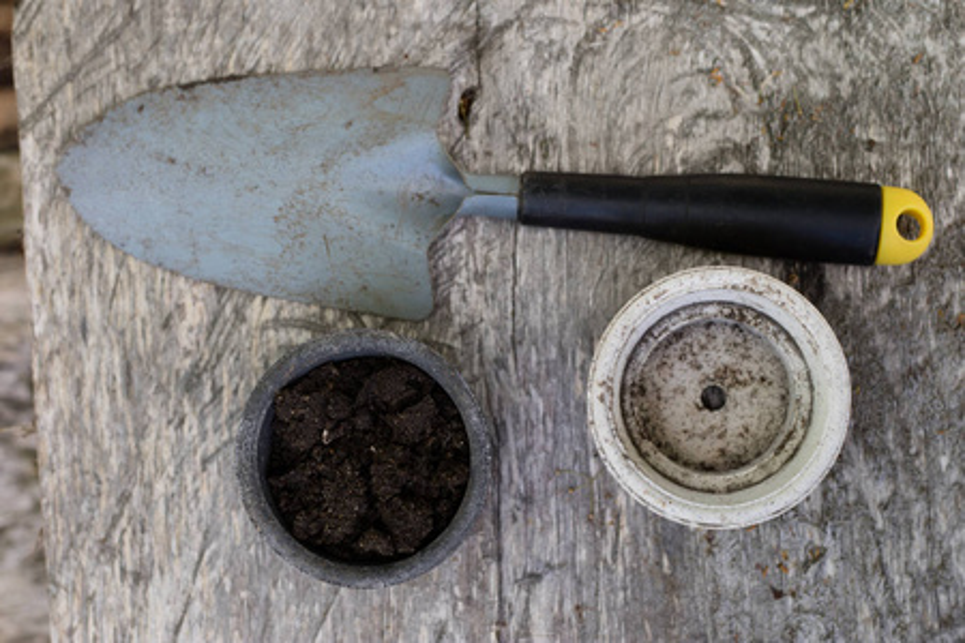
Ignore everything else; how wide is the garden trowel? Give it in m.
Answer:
Around 0.090 m.
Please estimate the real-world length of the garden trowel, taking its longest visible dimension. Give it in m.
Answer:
Around 0.316 m.
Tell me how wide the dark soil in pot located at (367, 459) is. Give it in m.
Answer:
Around 0.069 m.
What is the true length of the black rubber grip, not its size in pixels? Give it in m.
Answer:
Around 0.124 m.
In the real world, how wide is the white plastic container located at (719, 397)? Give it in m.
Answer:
Around 0.090 m.
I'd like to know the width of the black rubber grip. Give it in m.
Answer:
Around 0.025 m.
